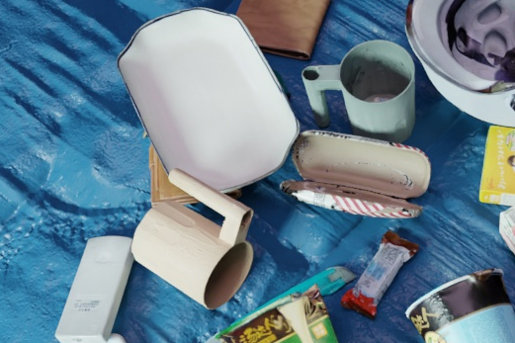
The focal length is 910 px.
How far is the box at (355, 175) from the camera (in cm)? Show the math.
Opposite edges: (291, 154), (429, 180)
True size ≈ 15.7 cm
Size in the image = √((429 - 291)² + (180 - 154)²) = 140 px
Depth = focal length · true size / size in the image = 910 · 15.7 / 140 = 102.0 cm
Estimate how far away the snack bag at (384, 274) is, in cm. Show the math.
Opposite edges: (403, 238), (355, 310)
True size ≈ 9.5 cm
Size in the image = √((403 - 355)² + (310 - 238)²) = 87 px
Depth = focal length · true size / size in the image = 910 · 9.5 / 87 = 99.4 cm
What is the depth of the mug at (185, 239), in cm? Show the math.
Opposite edges: (145, 214), (247, 275)
True size ≈ 12.8 cm
Size in the image = √((247 - 145)² + (275 - 214)²) = 119 px
Depth = focal length · true size / size in the image = 910 · 12.8 / 119 = 97.9 cm
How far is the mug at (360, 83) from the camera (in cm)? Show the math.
Opposite edges: (302, 81), (415, 81)
True size ≈ 12.8 cm
Size in the image = 415 - 302 = 113 px
Depth = focal length · true size / size in the image = 910 · 12.8 / 113 = 103.1 cm
